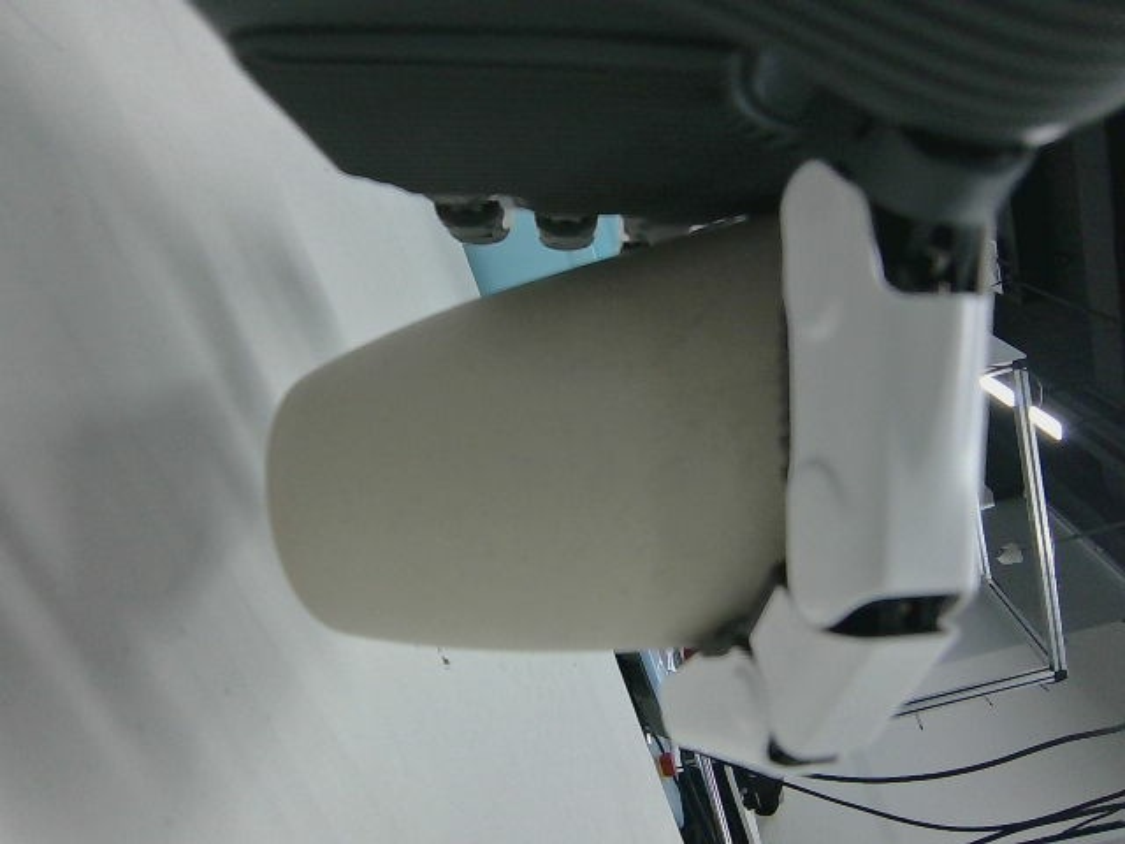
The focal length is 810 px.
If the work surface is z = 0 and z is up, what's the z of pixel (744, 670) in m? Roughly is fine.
about 0.11 m
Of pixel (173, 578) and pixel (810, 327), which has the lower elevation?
pixel (173, 578)
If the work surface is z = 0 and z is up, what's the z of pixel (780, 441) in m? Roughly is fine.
about 0.12 m
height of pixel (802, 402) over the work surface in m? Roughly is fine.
about 0.13 m
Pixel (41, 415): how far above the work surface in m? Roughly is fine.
about 0.00 m
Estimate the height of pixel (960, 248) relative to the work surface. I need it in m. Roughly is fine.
about 0.14 m
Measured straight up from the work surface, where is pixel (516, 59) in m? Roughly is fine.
about 0.11 m
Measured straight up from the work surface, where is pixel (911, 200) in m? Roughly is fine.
about 0.14 m
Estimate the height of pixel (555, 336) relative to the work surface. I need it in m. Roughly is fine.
about 0.10 m
